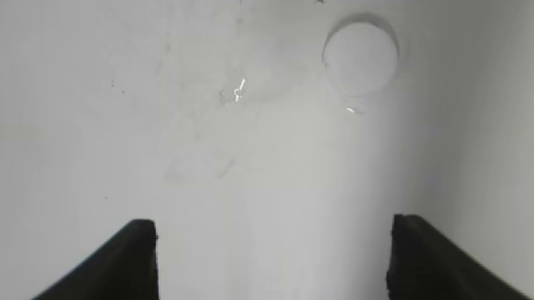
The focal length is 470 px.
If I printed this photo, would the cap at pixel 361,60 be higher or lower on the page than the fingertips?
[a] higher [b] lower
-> [a]
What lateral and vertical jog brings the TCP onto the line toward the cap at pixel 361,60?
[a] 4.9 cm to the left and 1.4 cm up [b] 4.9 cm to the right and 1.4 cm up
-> [b]
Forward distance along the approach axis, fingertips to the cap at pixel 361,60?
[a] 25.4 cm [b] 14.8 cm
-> [b]
